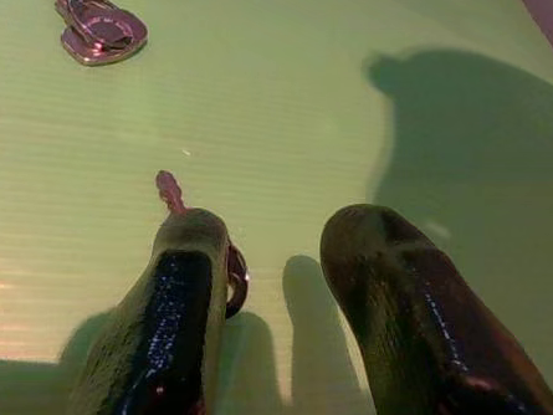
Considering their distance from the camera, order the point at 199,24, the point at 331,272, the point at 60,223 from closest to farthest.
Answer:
the point at 331,272 < the point at 60,223 < the point at 199,24

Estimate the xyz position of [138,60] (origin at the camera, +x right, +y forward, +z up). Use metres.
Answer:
(-0.050, 0.180, 0.053)

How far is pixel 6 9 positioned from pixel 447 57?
209mm

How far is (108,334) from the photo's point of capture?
66mm

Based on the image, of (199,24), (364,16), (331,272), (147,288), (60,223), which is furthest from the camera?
(364,16)

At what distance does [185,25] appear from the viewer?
0.20m

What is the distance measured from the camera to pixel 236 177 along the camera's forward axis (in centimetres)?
16.8

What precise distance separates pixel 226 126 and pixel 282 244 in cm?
5.0

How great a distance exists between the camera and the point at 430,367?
0.07m

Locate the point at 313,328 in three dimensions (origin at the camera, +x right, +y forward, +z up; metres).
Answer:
(0.010, 0.141, -0.033)

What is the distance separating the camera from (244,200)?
0.16 m

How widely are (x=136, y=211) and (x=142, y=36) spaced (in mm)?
72

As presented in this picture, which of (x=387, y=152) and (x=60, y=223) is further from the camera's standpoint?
(x=387, y=152)

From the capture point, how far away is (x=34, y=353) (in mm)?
116

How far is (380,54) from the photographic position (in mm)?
247

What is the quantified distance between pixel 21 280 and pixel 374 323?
0.295 feet

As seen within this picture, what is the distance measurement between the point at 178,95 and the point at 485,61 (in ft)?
0.61

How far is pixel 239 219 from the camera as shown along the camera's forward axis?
6.19 inches

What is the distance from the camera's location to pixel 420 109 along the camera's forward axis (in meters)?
0.23

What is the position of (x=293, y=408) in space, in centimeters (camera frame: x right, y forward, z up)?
(0.4, 12.7, -5.0)

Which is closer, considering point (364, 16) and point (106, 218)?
point (106, 218)

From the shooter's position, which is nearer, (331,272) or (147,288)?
(147,288)

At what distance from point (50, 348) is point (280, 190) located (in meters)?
0.09
